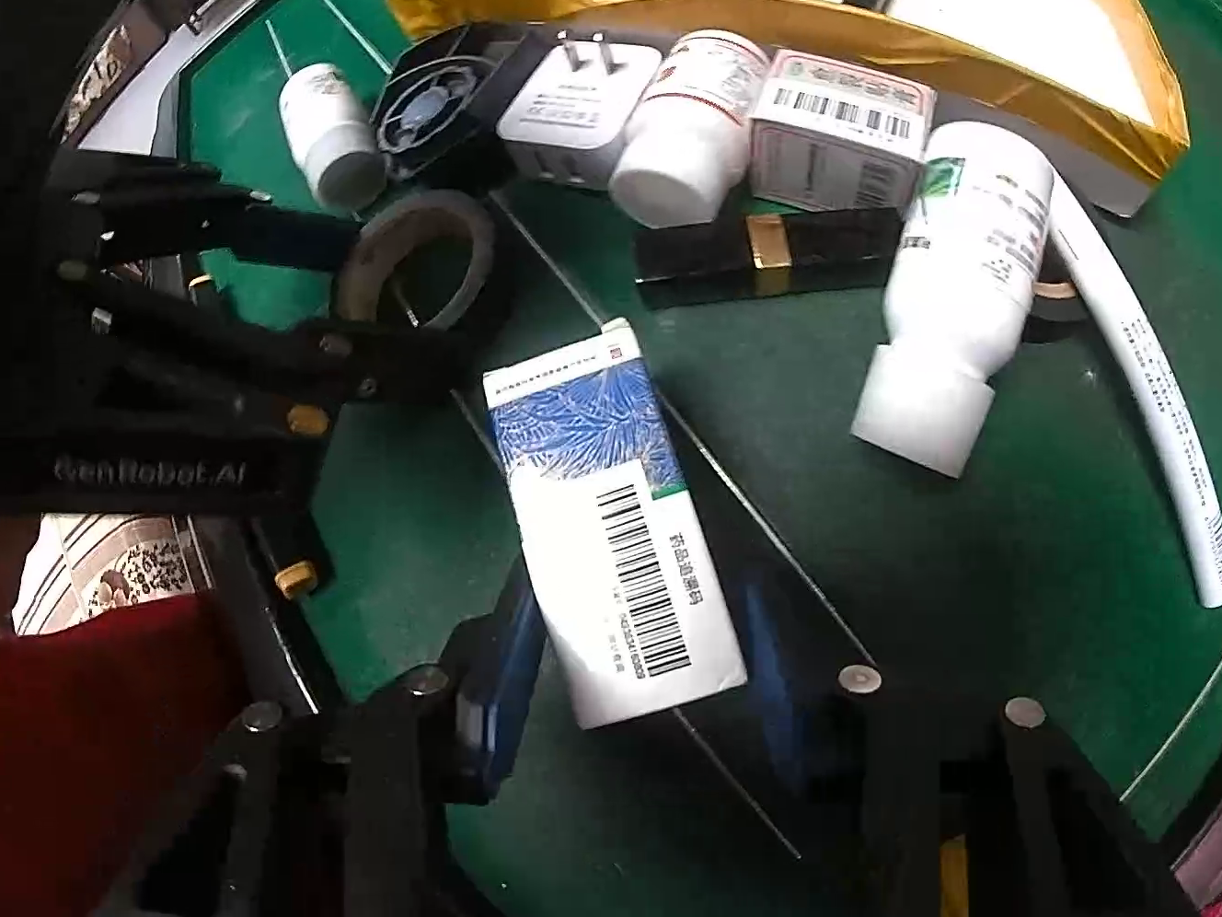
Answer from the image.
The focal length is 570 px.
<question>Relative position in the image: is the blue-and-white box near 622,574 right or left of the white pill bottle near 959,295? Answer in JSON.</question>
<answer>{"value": "left"}</answer>
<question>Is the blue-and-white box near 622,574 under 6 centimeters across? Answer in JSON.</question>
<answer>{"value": true}</answer>
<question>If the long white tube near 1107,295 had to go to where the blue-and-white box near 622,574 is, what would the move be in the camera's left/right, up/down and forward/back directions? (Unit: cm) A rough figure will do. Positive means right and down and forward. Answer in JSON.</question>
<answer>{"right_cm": -12, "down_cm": 6, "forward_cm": 0}</answer>
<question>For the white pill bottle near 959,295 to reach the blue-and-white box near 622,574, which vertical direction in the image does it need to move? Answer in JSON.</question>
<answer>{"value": "down"}</answer>
